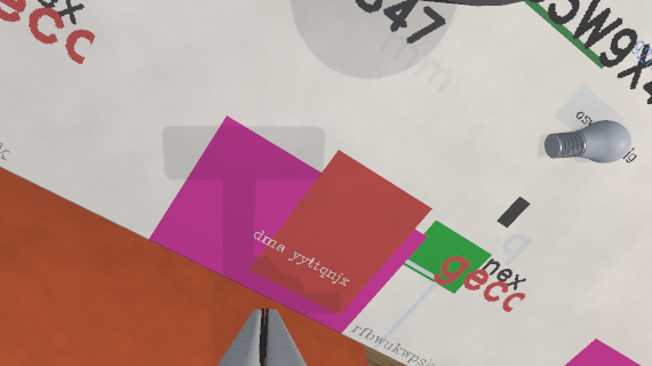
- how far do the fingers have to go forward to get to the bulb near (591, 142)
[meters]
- Roughly 0.082 meters ahead of the tips.
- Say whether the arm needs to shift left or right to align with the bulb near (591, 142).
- Right, no doubt.
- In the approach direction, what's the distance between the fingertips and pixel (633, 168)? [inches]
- About 4.0 inches along the axis.
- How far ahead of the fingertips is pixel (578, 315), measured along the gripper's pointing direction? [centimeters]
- 9.8 centimeters from the fingertips.
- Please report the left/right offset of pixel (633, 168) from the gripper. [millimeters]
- Just about 213 millimeters right.
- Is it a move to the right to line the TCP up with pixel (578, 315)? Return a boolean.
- True
